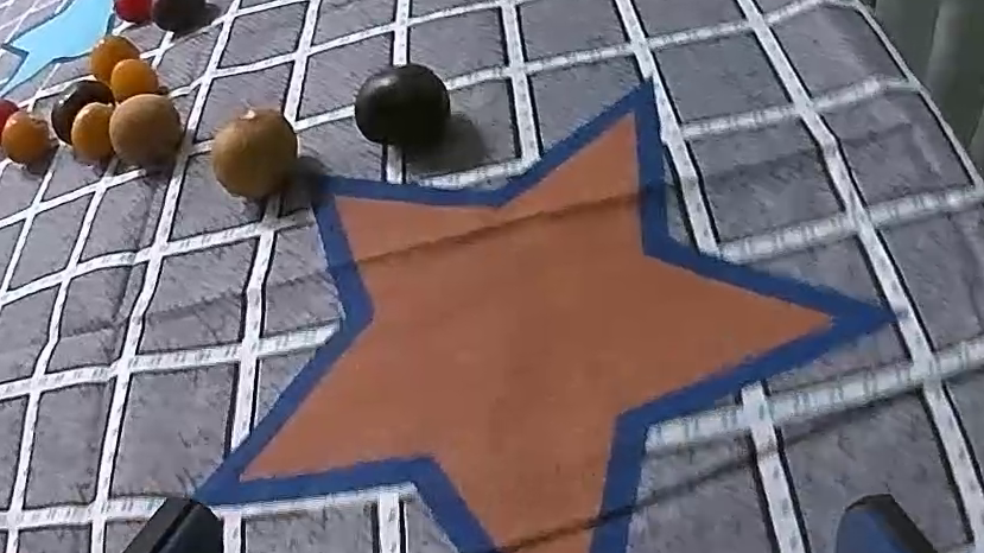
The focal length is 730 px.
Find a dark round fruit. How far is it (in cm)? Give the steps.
Pixel: (401, 105)
Opposite edges: (355, 107), (449, 107)
Apparent size = 449 − 355 = 94 px
Actual size ≈ 2.7 cm
Distance from the camera = focal length × actual size ÷ apparent size = 730 × 2.7 ÷ 94 = 21.0 cm
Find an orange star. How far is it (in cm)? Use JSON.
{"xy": [507, 356], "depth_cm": 16.3}
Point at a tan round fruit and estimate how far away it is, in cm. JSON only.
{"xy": [256, 147], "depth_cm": 19.7}
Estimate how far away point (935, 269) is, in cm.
15.0
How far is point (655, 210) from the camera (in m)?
0.179
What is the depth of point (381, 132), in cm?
20.0
